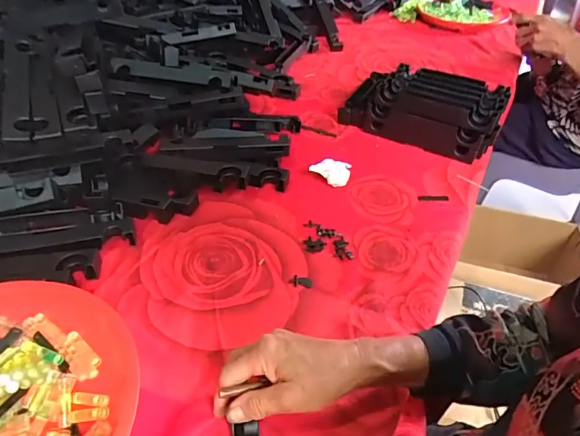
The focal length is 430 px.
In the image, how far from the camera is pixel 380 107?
0.745m

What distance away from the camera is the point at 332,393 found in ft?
1.087

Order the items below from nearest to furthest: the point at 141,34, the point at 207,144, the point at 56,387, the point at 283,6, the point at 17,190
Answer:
the point at 56,387
the point at 17,190
the point at 207,144
the point at 141,34
the point at 283,6

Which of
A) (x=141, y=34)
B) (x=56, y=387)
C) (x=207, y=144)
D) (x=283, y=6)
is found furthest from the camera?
(x=283, y=6)

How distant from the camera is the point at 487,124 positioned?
2.253ft

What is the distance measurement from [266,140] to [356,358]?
0.422 m

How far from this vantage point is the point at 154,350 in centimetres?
42.5

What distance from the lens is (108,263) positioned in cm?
51.4

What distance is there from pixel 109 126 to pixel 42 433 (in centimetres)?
39.0

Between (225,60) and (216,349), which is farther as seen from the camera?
(225,60)

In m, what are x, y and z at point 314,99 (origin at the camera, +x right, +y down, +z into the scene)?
(0.050, -0.247, 0.892)

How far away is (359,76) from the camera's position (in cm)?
98.4

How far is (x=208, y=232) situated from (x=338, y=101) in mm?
471

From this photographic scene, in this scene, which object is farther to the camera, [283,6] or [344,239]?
[283,6]

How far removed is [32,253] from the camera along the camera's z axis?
0.500 m

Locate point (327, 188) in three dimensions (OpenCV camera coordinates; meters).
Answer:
(0.057, -0.046, 0.655)

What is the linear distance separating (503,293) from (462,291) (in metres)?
0.104

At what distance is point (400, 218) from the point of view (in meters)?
0.612

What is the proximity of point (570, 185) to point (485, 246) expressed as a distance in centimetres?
24.6

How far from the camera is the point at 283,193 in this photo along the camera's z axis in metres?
0.636

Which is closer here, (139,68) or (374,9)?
(139,68)

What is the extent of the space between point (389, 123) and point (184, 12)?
556mm

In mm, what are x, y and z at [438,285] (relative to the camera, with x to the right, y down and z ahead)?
(181, 82, 523)
